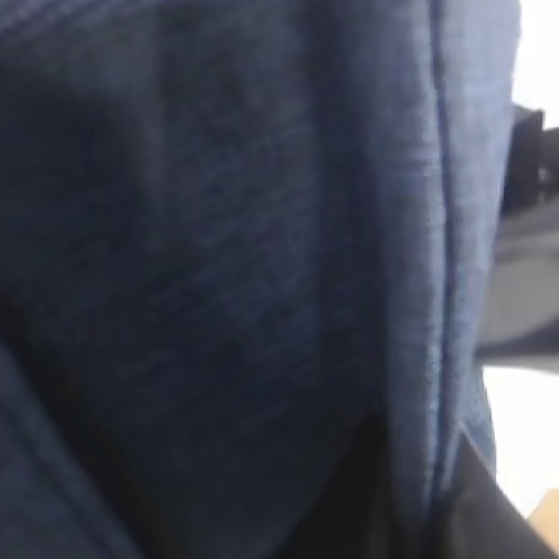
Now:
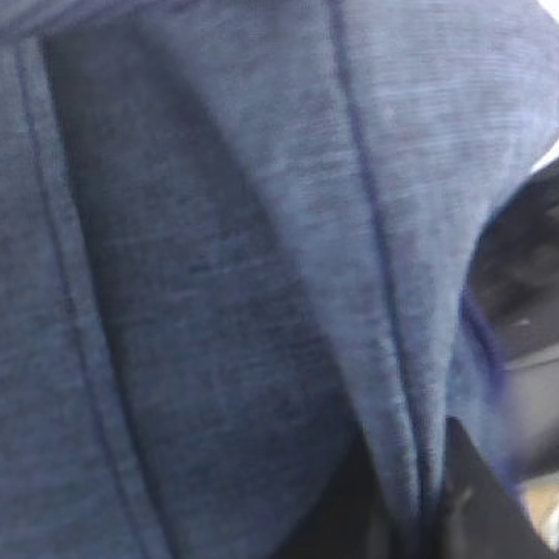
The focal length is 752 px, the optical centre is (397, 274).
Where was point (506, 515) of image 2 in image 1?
on the gripper
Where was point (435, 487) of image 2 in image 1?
on the gripper
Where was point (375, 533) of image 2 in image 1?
on the gripper
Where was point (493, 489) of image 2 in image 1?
on the gripper
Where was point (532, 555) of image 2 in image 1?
on the gripper
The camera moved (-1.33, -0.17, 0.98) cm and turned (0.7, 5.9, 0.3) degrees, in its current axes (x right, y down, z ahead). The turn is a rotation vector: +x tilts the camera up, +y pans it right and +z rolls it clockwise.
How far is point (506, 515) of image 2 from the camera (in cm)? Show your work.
Same point in image 1: it moves with the camera, so can't triangulate
Depth ≈ 8.7 cm
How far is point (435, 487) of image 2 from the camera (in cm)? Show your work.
Same point in image 1: it moves with the camera, so can't triangulate
Depth ≈ 9.4 cm
